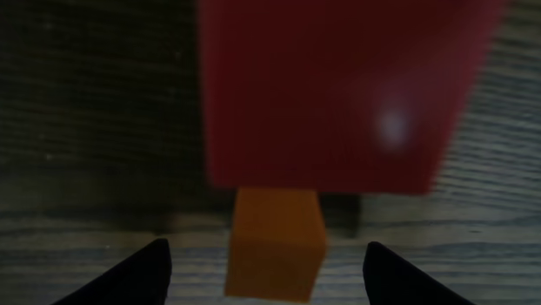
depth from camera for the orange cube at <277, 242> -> 7.3 centimetres.
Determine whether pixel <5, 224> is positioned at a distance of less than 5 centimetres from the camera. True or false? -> False.
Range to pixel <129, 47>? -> 7.5 centimetres.
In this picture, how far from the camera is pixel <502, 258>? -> 11.4 centimetres.
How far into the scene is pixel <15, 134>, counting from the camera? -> 8.7 centimetres.
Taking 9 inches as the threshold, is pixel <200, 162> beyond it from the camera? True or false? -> False.
